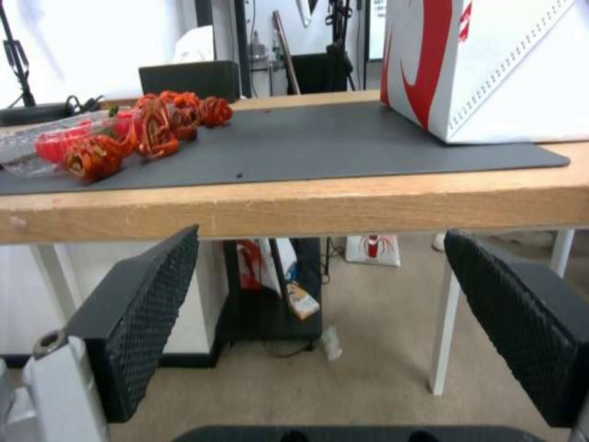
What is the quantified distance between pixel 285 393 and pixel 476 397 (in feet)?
2.09

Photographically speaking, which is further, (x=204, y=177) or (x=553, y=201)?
(x=204, y=177)

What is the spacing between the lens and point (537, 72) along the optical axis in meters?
0.24

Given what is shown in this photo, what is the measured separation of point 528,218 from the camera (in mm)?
183

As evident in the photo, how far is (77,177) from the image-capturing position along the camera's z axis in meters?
0.25

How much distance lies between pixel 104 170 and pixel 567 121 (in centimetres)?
40.2

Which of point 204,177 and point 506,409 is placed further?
point 506,409

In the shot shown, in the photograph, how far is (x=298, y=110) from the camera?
0.54 m

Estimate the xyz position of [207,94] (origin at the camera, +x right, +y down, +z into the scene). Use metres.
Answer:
(-0.223, -0.242, 0.744)

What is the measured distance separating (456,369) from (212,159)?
1.11 m

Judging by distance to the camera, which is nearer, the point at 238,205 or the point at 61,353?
the point at 61,353

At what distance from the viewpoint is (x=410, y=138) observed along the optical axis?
298 millimetres

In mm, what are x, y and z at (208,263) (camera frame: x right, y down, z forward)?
(-343, 120, 1172)

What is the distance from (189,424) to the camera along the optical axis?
96.5cm

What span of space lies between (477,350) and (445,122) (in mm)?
1117

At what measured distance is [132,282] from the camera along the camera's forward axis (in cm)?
8.4

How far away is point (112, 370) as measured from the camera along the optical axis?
69 mm

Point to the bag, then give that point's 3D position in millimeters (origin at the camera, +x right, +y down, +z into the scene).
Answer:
(509, 67), at (177, -97, 243)
